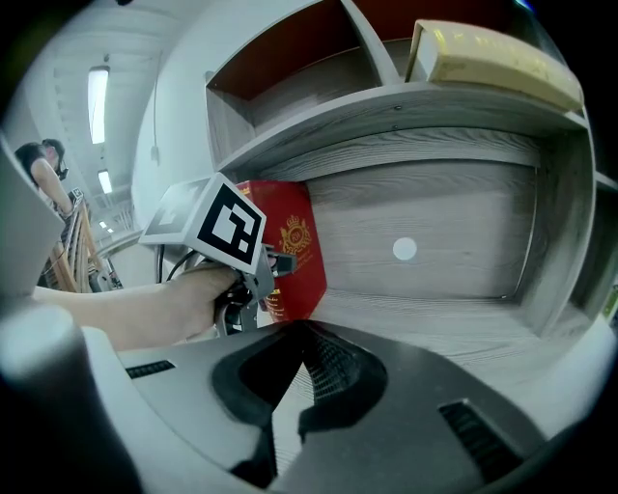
Prompt: how far away is the spot at pixel (408, 282) from the camera in this shot
Use a full sentence.
Response: From the lens, the spot at pixel (408, 282) is about 0.265 meters away.

Prompt: closest to cam between the spot at pixel (248, 288) and the spot at pixel (298, 170)? Use a full sentence.
Response: In this photo, of the spot at pixel (248, 288) and the spot at pixel (298, 170), the one closer to the camera is the spot at pixel (248, 288).

Prompt: Answer this for the image: the spot at pixel (353, 132) closer to the camera than the spot at pixel (303, 237)? Return a boolean.
Response: true

Prompt: depth from camera for the spot at pixel (423, 196)
Answer in a sentence.
Response: The camera's distance to the spot at pixel (423, 196) comes out to 0.203 meters.

